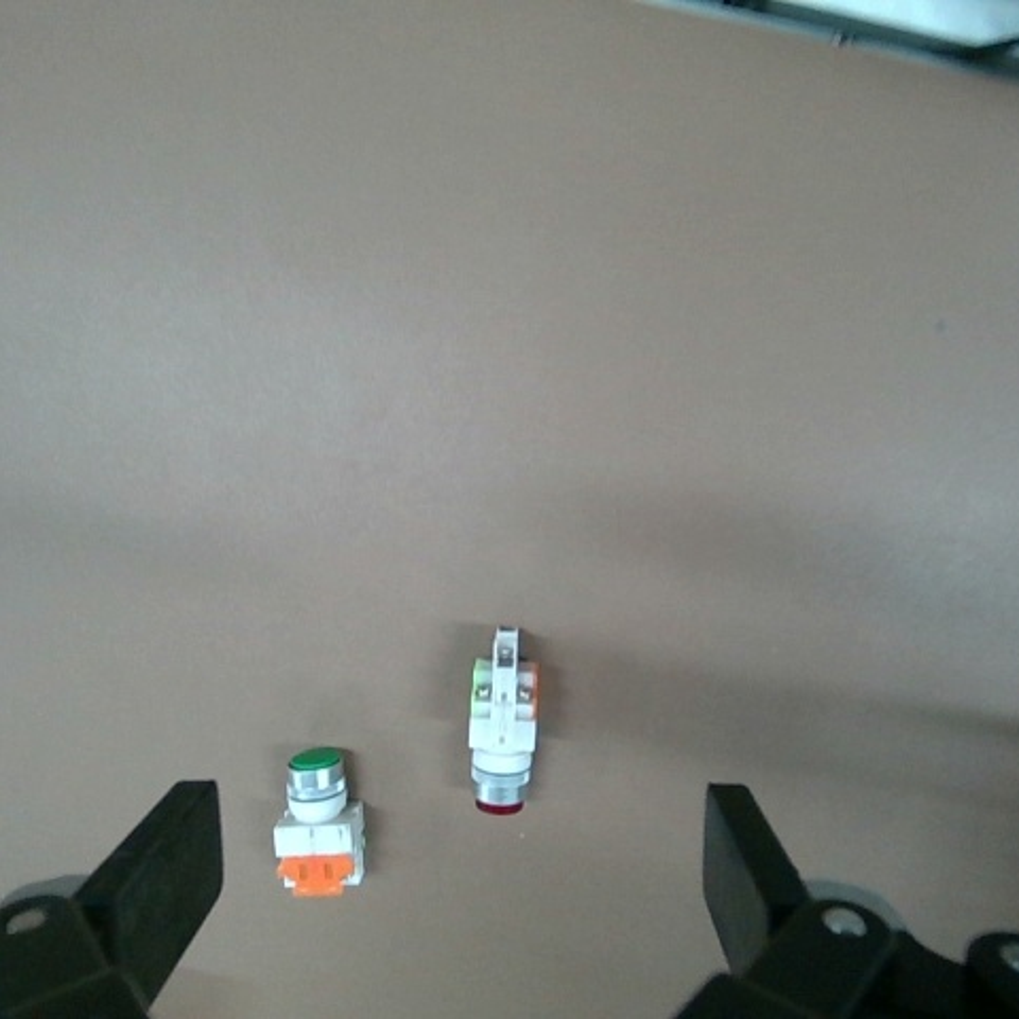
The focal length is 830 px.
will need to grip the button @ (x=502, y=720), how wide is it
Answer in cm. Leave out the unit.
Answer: 3.1
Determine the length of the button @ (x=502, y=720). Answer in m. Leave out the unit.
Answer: 0.086
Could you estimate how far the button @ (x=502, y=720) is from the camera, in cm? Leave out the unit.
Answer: 37.3
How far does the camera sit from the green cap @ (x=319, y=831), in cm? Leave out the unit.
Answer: 38.7
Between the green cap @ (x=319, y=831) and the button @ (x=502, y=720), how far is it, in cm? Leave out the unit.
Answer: 10.4
